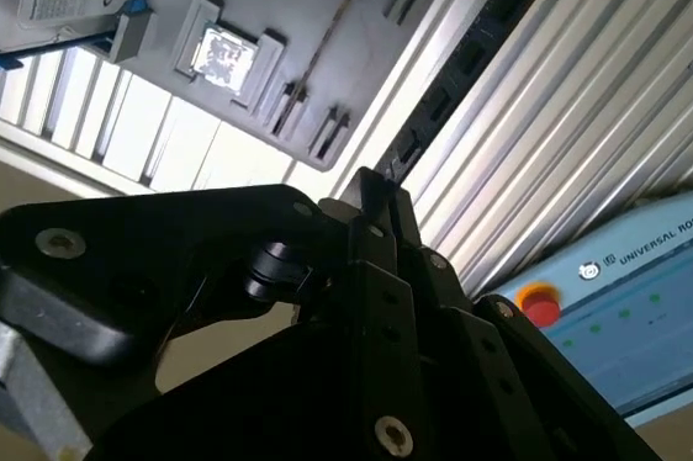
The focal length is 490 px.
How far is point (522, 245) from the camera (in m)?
0.422
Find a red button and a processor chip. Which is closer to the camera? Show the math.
Red button: pixel (540, 305), depth ≈ 38.8 cm
Processor chip: pixel (226, 54), depth ≈ 32.8 cm
Comparison: 32.8 < 38.8
Closer to the camera: processor chip
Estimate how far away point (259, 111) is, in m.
0.355
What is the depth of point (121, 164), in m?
0.386
